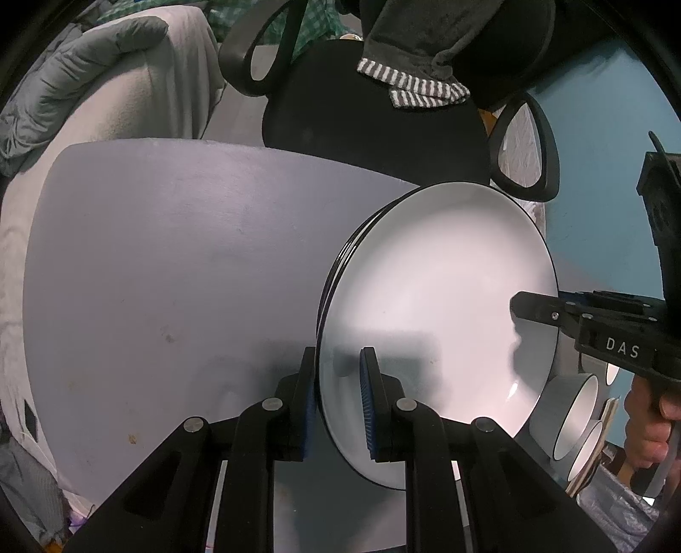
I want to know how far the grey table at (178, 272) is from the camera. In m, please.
0.147
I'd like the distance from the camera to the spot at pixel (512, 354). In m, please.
0.152
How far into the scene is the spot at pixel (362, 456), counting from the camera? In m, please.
0.103
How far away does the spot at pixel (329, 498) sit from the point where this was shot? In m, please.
0.172
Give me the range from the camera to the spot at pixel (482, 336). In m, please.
0.147
